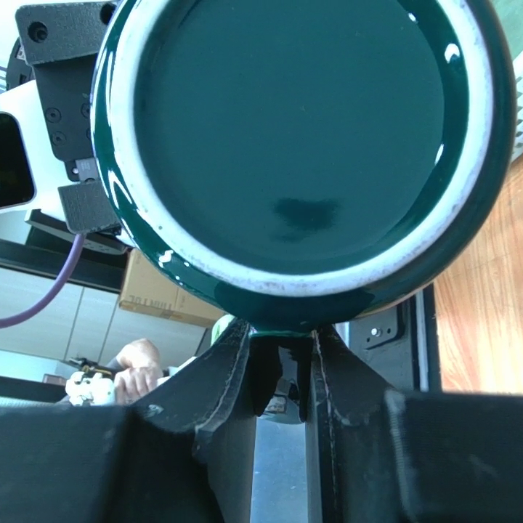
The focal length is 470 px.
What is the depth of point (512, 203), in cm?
42.8
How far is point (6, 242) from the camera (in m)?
3.915
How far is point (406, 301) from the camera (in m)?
0.528
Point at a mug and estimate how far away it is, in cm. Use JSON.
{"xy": [304, 118], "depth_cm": 9.8}
